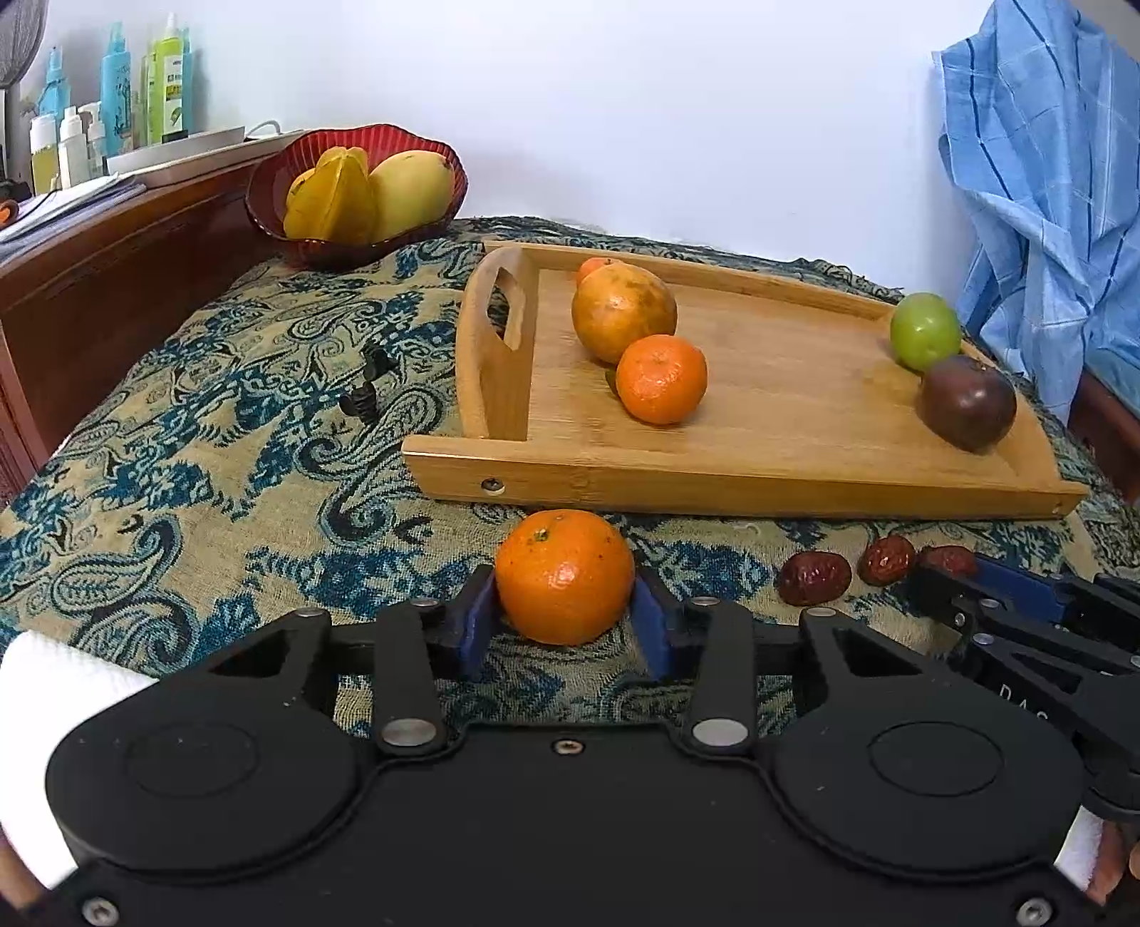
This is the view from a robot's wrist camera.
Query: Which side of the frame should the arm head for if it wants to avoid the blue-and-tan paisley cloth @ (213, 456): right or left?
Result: Right.
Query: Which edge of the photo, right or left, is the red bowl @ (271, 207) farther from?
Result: Right.
